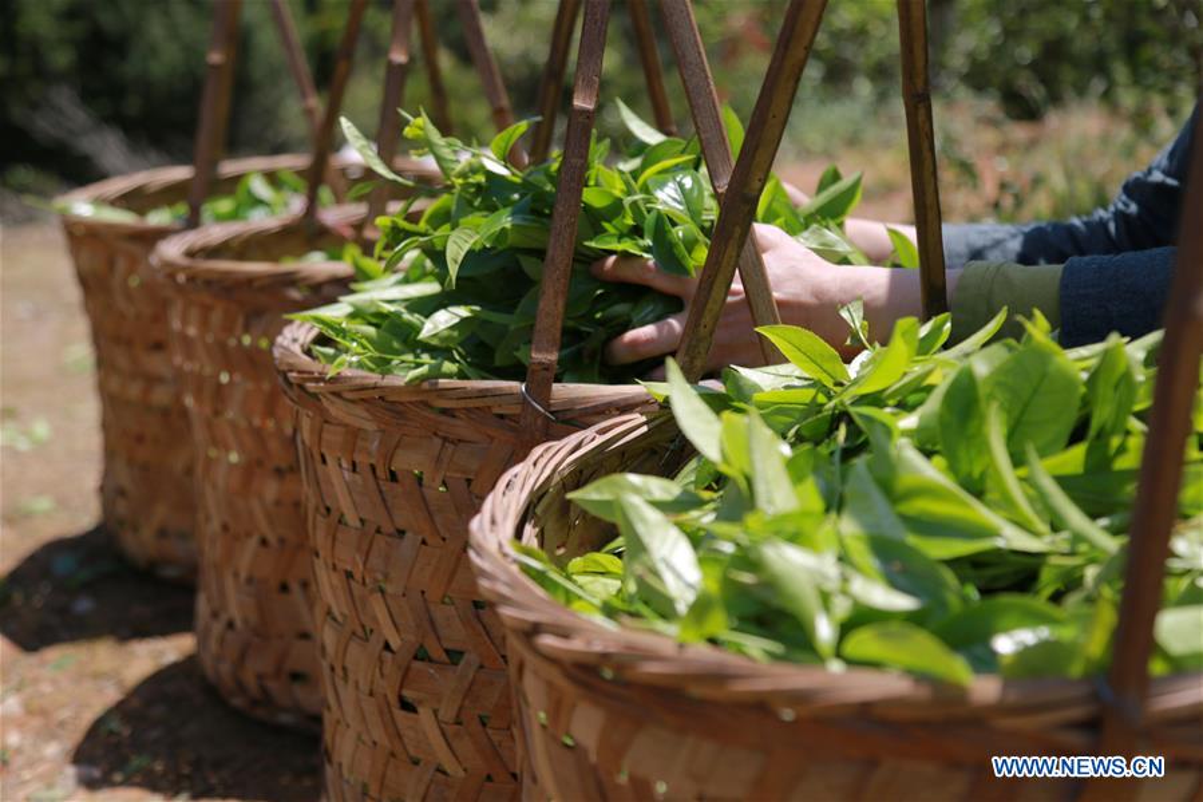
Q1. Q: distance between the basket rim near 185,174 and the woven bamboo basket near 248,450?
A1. 0.578 metres

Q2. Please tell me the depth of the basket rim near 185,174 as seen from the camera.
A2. 1.868 metres

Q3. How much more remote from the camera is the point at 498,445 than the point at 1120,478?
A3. 0.182 metres

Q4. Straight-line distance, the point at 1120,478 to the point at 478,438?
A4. 0.358 metres

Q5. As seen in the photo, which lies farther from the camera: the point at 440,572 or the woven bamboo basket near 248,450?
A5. the woven bamboo basket near 248,450

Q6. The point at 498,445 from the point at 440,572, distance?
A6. 0.082 metres

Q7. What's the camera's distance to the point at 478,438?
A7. 1.053 metres

